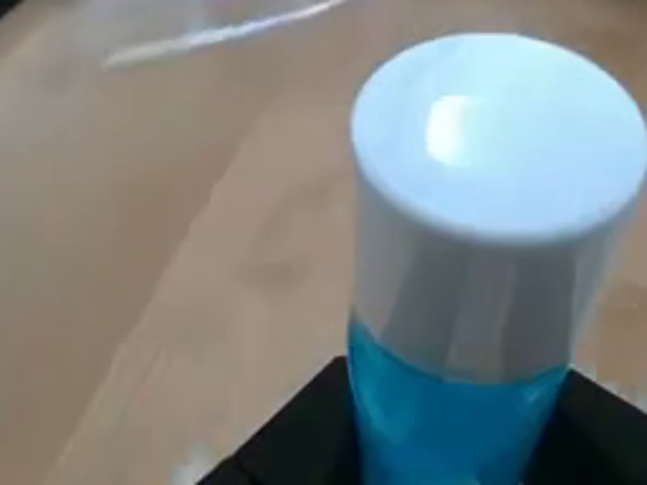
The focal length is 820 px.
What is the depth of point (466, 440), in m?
0.071
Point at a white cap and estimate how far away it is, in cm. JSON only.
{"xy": [501, 142], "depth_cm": 5.7}
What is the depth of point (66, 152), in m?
0.347
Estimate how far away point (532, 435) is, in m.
0.080
